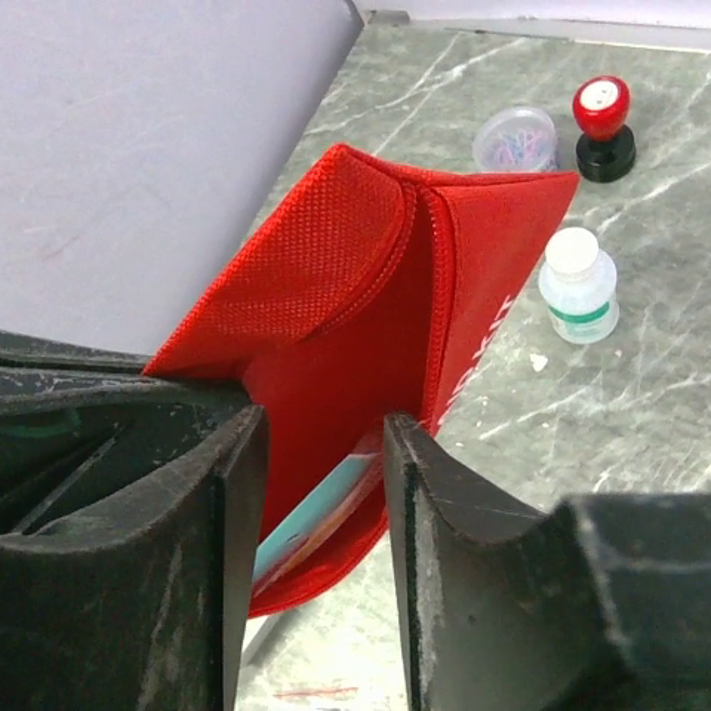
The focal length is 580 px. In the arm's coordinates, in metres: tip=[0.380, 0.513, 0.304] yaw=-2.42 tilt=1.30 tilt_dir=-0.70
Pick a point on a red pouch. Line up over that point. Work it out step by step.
Red pouch: at (357, 311)
Going straight down, the gripper lands at: (368, 433)
Offset right in the picture: about 0.011 m
Offset up in the picture: about 0.023 m
Picture right, in the arm's axes = (cos(yaw), sin(yaw)) = (cos(-2.42), sin(-2.42)) = (-0.751, -0.661)
Picture up, in the arm's axes = (-sin(yaw), cos(yaw)) = (0.661, -0.751)
Move = offset right * picture right + offset up * picture up = 0.011 * (-0.751, -0.661) + 0.023 * (0.661, -0.751) = (0.007, -0.025) m
Goal = tip + move = (0.380, 0.513) + (0.007, -0.025) = (0.387, 0.488) m
Distance to move = sqrt(0.007^2 + (-0.025)^2) = 0.026 m
Already lined up (within 0.02 m)? 0.026 >= 0.02, so no
